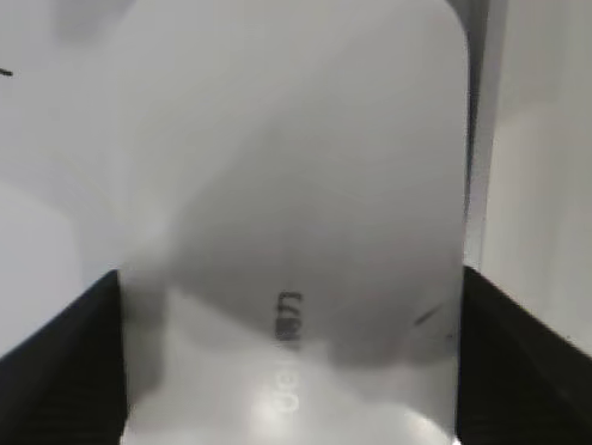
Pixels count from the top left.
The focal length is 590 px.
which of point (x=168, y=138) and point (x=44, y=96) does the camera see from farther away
point (x=44, y=96)

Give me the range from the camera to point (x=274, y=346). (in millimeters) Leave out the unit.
110

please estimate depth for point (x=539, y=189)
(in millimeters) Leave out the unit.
161

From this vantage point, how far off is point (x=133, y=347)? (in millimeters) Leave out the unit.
111

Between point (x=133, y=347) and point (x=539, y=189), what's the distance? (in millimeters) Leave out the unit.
114

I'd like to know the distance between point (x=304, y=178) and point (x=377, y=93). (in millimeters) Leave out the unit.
19

